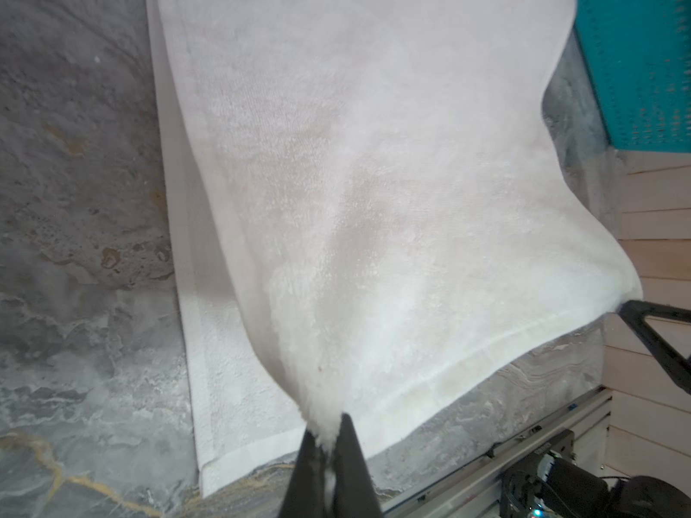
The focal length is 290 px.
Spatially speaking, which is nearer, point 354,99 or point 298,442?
point 354,99

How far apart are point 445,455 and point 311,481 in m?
0.279

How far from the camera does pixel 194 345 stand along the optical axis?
0.148 metres

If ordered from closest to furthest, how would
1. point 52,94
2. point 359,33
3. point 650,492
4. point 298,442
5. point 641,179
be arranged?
point 52,94 < point 359,33 < point 298,442 < point 650,492 < point 641,179

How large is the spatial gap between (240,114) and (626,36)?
18.33 inches

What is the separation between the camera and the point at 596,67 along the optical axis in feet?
1.326

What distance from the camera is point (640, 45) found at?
1.177ft

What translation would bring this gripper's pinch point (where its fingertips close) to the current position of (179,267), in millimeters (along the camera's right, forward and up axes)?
(-78, 49, 49)

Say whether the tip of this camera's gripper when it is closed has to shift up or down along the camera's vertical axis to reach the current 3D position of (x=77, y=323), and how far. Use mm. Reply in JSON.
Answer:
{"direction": "up", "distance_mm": 27}

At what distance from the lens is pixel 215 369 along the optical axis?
0.154 meters

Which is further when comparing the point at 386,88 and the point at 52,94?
the point at 386,88

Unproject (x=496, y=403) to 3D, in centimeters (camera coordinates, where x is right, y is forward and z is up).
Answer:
(17.2, 33.9, -15.6)

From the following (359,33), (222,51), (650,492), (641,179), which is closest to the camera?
(222,51)

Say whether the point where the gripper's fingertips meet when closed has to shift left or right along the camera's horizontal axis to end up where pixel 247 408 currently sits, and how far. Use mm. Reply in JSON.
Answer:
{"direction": "left", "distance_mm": 52}

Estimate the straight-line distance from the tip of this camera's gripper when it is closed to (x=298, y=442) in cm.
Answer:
11.5

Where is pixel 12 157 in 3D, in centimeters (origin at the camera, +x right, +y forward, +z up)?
(-13.0, 10.6, 3.7)

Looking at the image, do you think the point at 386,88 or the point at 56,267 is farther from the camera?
the point at 386,88

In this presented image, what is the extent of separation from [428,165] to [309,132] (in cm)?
7.6

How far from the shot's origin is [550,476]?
0.387m

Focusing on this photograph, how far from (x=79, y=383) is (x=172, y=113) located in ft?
0.404

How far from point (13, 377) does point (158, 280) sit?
0.204 ft

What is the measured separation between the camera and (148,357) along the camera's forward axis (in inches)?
5.35

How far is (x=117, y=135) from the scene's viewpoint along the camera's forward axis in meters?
0.125

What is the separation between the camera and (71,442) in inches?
4.72

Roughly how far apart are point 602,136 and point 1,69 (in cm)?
64.6

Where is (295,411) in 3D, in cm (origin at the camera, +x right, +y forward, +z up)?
(-3.3, 18.5, -9.3)

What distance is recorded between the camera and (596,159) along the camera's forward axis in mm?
463
